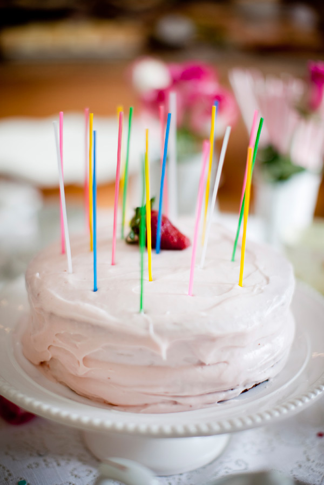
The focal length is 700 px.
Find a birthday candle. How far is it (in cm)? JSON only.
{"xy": [94, 216], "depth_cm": 56.7}
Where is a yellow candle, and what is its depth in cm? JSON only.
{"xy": [148, 209], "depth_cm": 57.2}
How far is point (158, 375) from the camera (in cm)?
54.3
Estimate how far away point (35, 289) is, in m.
0.58
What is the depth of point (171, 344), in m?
0.53
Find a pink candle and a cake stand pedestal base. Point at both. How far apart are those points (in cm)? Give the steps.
Pink candle: at (198, 214), depth ≈ 59.5 cm
Cake stand pedestal base: at (157, 450), depth ≈ 58.6 cm
Offset across the image ≈ 20.0 cm
Depth offset = 59.5 − 58.6 = 0.9 cm
Total distance = √(offset across the image² + depth offset²) = √(20.0² + 0.9²) = 20.0 cm
